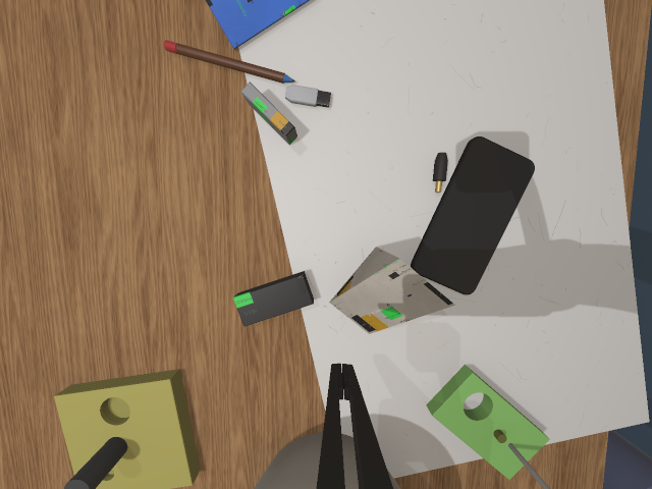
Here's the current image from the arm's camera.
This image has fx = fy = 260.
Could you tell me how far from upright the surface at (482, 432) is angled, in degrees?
90°
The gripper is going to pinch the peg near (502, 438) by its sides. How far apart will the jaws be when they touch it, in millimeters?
9 mm
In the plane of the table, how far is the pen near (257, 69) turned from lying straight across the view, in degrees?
14°
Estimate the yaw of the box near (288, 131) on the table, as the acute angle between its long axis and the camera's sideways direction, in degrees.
44°
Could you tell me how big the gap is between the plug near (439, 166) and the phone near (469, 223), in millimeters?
5 mm
